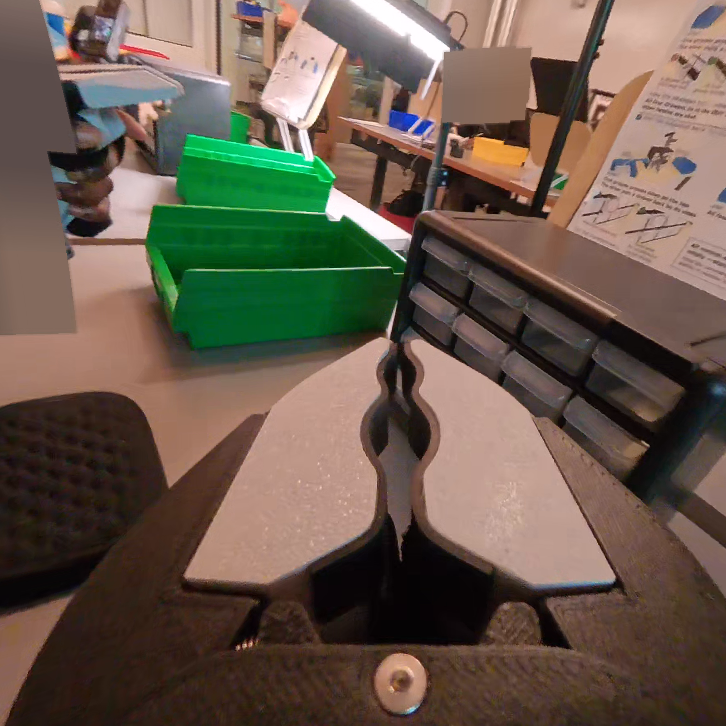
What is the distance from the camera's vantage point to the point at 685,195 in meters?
0.455

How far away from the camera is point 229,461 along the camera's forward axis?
8.6cm

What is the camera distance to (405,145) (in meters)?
2.604

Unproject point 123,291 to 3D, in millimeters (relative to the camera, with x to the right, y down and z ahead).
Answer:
(-307, -92, 622)

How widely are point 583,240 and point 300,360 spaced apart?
335mm

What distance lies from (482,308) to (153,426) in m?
0.310

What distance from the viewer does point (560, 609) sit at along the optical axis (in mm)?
58

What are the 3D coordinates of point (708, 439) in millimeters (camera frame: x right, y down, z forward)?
(212, 47, 254)

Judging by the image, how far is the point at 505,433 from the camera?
3.51 inches

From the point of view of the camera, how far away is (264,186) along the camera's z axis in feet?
2.947

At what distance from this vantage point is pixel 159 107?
3.289ft

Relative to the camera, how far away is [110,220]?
373 mm

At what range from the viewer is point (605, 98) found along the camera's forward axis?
2717 millimetres

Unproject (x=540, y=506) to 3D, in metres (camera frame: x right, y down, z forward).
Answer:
(0.030, 0.024, 0.073)

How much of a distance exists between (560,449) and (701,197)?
515 mm
